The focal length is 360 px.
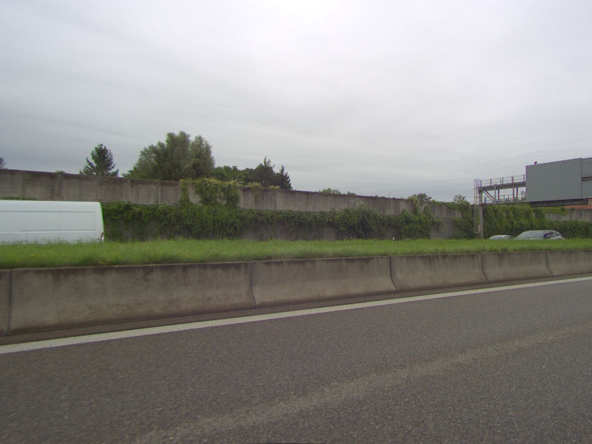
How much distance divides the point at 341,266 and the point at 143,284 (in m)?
3.96

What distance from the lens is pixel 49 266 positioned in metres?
5.06

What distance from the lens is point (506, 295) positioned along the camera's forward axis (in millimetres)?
8121

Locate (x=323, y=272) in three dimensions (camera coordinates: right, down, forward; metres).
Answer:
(0.55, 1.00, 7.49)

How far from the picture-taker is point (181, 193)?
34.5 m

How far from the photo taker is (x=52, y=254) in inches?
216

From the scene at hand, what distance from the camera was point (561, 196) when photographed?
4828 centimetres

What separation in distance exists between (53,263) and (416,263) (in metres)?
7.49

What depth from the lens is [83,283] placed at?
525cm

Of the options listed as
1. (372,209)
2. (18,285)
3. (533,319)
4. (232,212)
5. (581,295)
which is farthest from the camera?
(372,209)

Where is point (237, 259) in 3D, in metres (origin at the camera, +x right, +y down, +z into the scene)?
(-1.08, 0.66, 6.69)

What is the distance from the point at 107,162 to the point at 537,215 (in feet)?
228

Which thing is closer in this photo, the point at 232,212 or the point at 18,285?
the point at 18,285

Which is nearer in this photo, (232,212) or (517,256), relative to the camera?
(517,256)

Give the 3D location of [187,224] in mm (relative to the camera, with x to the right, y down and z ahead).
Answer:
(-10289, 206, 34316)

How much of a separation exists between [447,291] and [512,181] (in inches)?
2128

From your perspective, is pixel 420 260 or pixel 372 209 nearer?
pixel 420 260

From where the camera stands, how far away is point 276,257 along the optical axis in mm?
7199

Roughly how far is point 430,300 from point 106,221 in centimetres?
1157

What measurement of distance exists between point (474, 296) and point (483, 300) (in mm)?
364

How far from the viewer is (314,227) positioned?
4201cm

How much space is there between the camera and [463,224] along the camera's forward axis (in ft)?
192

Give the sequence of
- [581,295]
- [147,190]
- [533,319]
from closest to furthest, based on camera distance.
[533,319], [581,295], [147,190]
